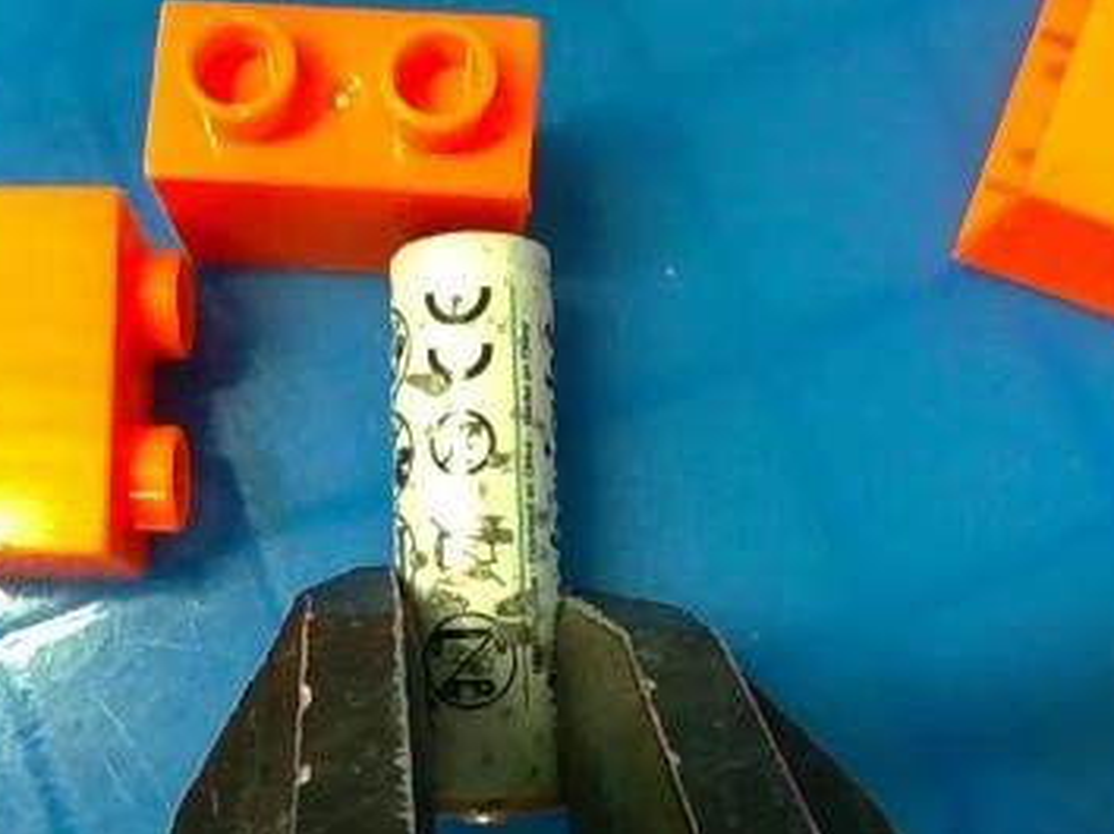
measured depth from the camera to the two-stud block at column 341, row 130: 9.7 cm
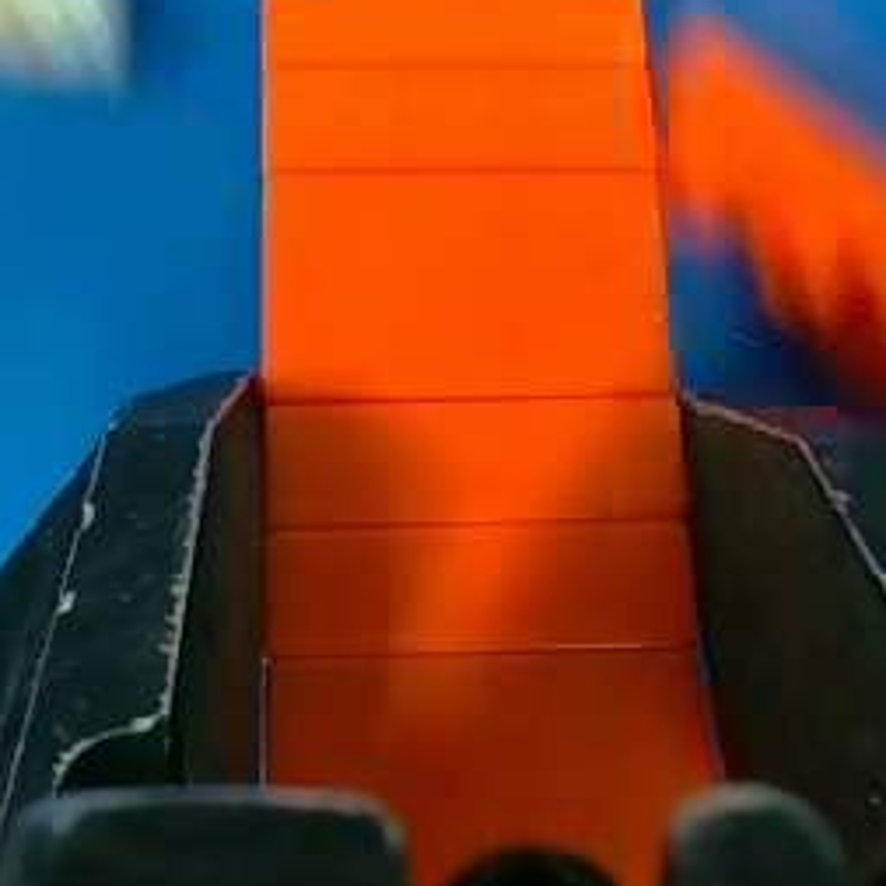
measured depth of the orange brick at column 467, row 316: 10.6 cm
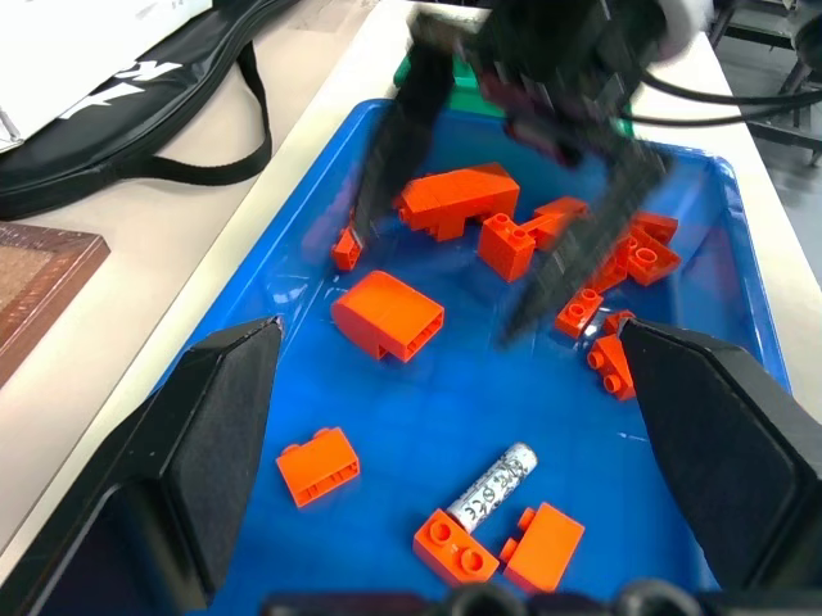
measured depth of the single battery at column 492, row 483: 20.0 cm
